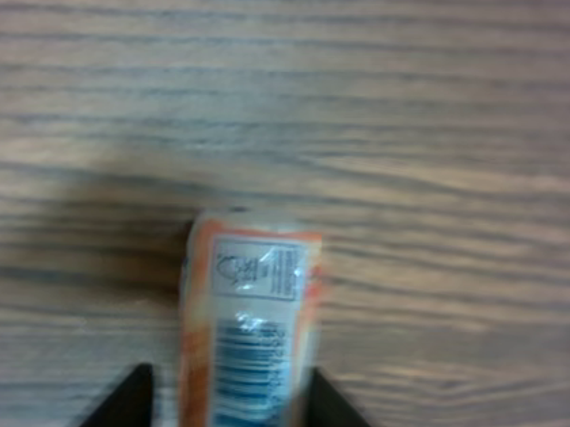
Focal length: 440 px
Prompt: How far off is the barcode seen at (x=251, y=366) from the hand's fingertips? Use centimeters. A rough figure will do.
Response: approximately 2 cm

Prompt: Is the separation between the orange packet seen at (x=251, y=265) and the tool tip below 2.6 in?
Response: yes

